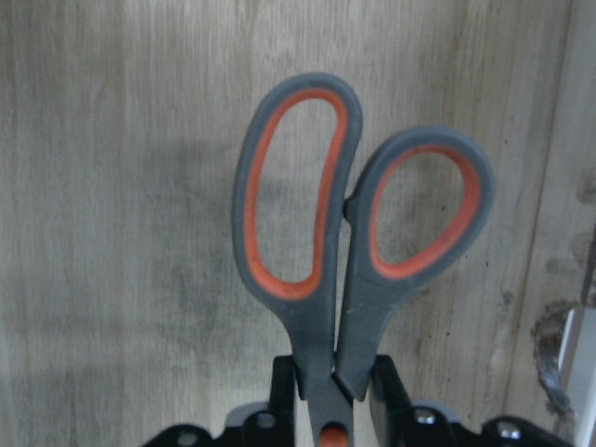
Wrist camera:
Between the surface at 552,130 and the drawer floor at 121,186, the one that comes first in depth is the surface at 552,130.
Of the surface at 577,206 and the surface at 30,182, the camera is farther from the surface at 30,182.
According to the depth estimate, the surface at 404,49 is 18 cm from the camera.
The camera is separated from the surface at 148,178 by 18 cm.
